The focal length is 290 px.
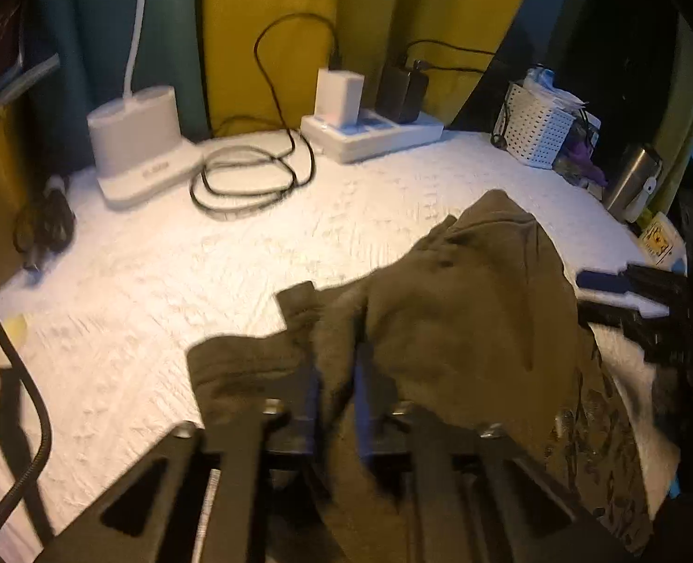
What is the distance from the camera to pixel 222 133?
270 millimetres

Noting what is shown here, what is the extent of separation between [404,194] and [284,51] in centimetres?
18.4

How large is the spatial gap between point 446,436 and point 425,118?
373mm

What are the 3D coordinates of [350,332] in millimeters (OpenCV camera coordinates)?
(2, 22, 121)

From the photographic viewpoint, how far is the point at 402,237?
0.209 m

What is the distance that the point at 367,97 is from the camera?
0.967 ft

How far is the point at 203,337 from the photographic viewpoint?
135 millimetres

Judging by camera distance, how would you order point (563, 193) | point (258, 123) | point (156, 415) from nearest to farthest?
1. point (156, 415)
2. point (258, 123)
3. point (563, 193)

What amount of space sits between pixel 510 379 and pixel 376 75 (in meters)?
0.331

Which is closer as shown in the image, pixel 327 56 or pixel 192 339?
pixel 192 339

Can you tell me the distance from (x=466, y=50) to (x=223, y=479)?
0.438 m

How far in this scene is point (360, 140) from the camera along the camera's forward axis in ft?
0.837

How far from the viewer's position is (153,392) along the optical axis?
0.111 m

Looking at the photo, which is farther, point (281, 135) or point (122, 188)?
point (281, 135)

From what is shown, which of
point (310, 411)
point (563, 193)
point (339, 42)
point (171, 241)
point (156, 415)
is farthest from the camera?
point (563, 193)

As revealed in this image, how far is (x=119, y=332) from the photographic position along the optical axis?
12.3 cm

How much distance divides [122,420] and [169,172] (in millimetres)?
197

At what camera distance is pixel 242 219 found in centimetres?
19.2

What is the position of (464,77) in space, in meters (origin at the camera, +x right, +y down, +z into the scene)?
(0.164, -0.278, 0.295)

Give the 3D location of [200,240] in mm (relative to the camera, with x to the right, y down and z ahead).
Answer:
(-98, -28, 174)

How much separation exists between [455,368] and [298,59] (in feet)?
0.956

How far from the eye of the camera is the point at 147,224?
17.3 cm

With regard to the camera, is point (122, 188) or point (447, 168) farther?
point (447, 168)
